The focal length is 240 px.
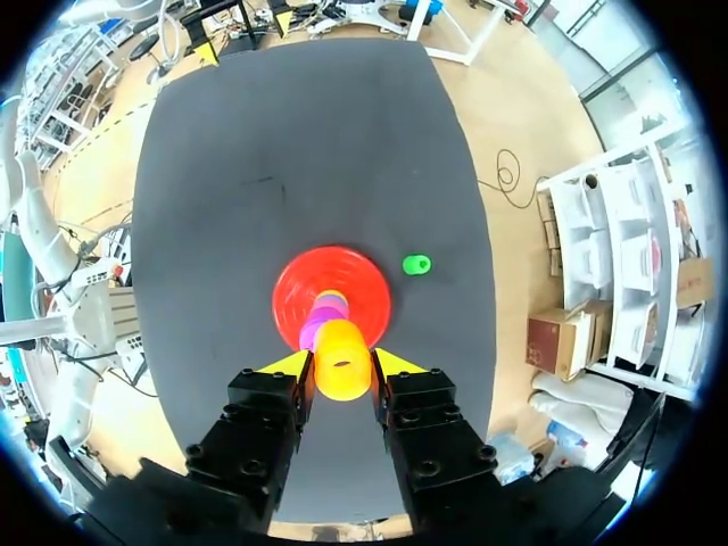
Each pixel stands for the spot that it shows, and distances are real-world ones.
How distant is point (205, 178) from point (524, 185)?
1.556 meters

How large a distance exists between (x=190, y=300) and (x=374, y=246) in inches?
12.69

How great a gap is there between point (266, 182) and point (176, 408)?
1.595ft

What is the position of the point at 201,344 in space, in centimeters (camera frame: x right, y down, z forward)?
(-25.6, 13.4, 34.2)

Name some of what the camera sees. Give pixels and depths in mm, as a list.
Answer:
- orange cylinder (341, 358): 104 mm

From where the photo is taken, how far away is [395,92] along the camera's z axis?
361mm

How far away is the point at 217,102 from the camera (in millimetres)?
350

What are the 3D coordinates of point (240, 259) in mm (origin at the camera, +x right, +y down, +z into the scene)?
(-172, -10, 348)

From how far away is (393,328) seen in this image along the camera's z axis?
1.169 feet

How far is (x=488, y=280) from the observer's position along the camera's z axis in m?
0.360

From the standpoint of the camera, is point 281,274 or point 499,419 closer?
point 281,274

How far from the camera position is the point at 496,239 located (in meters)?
1.114

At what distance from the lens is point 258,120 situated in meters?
0.354

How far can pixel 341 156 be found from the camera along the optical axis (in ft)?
1.175

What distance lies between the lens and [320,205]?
355 millimetres

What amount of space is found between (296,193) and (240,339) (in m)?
0.248

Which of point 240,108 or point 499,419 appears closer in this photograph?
point 240,108
